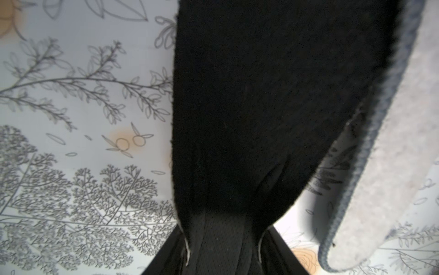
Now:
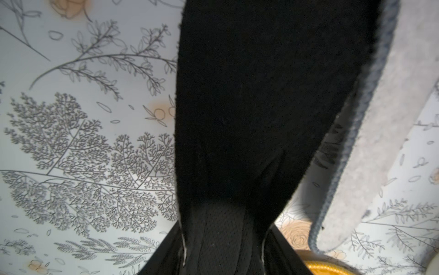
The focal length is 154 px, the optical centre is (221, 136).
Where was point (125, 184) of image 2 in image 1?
[92, 220]
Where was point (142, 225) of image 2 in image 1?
[117, 261]
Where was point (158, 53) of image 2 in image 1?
[113, 75]
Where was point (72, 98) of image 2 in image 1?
[16, 130]
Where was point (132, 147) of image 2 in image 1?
[94, 181]
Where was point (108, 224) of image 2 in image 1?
[78, 262]
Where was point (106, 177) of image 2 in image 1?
[69, 213]
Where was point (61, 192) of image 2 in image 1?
[19, 232]
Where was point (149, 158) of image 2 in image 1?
[117, 192]
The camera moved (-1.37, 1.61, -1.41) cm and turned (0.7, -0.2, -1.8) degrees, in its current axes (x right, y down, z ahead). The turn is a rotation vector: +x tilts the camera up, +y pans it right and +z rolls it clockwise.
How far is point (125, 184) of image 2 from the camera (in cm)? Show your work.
Match in image 1: (92, 220)
Lens distortion: small, but non-square pixels can throw off triangulation
Depth ≈ 11.2 cm
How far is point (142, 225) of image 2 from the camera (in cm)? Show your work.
Match in image 1: (117, 261)
Lens distortion: small, but non-square pixels can throw off triangulation
Depth ≈ 12.5 cm
